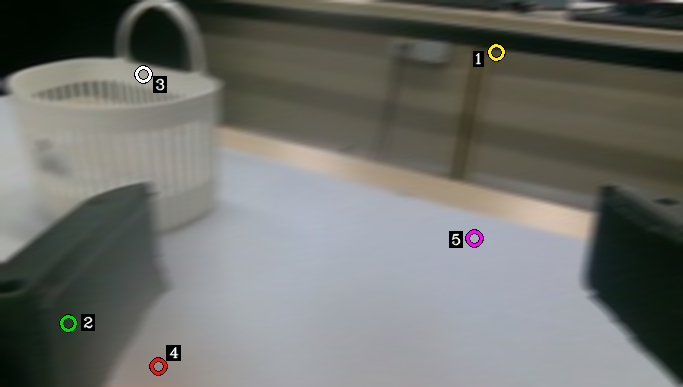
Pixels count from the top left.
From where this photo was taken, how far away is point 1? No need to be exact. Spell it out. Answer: one hundred thirty-seven centimetres
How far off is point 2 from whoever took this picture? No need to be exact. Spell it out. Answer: six centimetres
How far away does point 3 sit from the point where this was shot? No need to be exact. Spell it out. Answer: thirty-nine centimetres
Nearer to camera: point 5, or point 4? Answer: point 4
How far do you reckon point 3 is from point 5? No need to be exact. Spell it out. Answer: thirty-one centimetres
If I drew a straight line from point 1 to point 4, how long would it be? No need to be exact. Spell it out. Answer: one hundred thirty-five centimetres
